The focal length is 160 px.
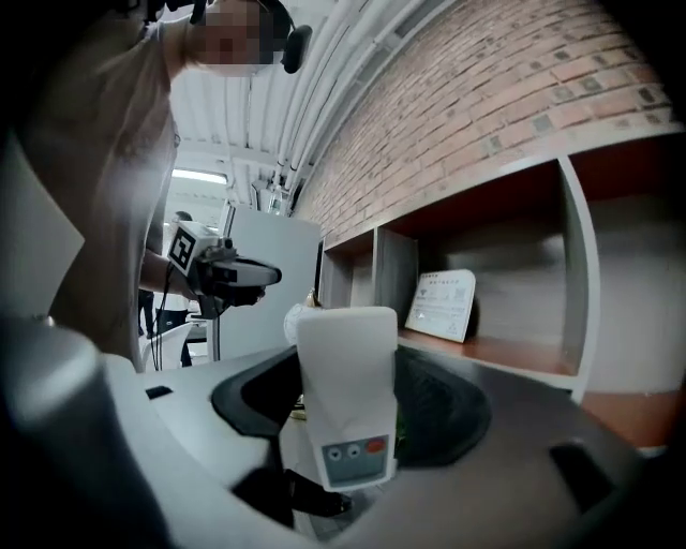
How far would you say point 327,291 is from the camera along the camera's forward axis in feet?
1.97

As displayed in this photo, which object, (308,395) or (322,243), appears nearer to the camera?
(308,395)

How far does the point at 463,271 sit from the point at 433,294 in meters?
0.07

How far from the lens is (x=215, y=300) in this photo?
22.4cm

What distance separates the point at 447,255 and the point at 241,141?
9.273 feet

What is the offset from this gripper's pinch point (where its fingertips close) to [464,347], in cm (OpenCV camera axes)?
(16.9, 5.7, 7.6)

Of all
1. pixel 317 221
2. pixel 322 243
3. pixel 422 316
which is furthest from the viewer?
pixel 317 221

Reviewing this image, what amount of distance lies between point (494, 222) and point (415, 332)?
0.826 feet

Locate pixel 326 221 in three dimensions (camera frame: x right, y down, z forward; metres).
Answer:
(-0.158, -0.340, 1.115)

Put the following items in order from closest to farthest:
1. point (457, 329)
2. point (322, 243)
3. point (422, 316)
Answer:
point (457, 329) → point (422, 316) → point (322, 243)

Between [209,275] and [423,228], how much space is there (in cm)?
40.5

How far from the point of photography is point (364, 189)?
687mm

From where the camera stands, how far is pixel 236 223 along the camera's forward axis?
2.380ft

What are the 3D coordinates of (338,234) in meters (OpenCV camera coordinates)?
(-0.058, -0.197, 0.897)

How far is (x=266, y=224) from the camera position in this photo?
80.8 cm

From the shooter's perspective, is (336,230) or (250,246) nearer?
(250,246)

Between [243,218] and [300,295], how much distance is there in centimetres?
52.5

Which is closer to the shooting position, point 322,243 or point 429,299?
point 429,299

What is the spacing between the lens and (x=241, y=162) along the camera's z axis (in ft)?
6.05

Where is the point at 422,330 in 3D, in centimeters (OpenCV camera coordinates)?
(13.2, 11.0, 26.1)

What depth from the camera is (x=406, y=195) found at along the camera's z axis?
18.02 inches

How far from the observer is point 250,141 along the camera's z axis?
5.554 ft

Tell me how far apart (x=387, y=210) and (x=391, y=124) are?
0.42 metres

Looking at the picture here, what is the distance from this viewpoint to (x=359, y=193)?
2.376ft

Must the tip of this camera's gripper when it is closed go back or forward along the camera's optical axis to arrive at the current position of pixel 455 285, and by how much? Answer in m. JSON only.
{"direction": "forward", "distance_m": 0.138}

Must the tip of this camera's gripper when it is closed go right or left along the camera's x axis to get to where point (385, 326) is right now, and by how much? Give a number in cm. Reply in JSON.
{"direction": "right", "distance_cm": 2.8}

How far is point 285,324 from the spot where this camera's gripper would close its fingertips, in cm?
35.0
